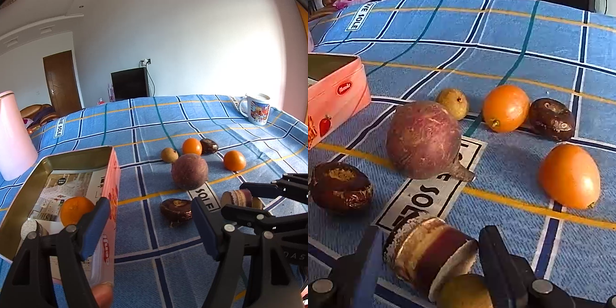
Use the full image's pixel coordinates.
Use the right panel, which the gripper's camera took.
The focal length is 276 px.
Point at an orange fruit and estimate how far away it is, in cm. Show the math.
Position in the image: (506, 108)
Endpoints: (483, 101), (527, 116)
Apparent size = √((527 − 483)² + (116 − 101)²) = 46 px
Real size ≈ 3.5 cm
Distance from the camera = focal length × real size ÷ apparent size = 276 × 3.5 ÷ 46 = 21.0 cm
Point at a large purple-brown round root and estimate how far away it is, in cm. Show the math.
Position in the image: (425, 138)
Endpoints: (428, 178), (431, 100)
Apparent size = √((431 − 428)² + (178 − 100)²) = 78 px
Real size ≈ 4.5 cm
Distance from the camera = focal length × real size ÷ apparent size = 276 × 4.5 ÷ 78 = 15.9 cm
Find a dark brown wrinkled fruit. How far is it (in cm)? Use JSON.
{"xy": [341, 188], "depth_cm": 14.6}
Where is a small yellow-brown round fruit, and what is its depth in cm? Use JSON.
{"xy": [466, 300], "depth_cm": 9.4}
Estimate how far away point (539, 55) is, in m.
0.310
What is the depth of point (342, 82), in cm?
22.6
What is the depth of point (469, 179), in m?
0.172
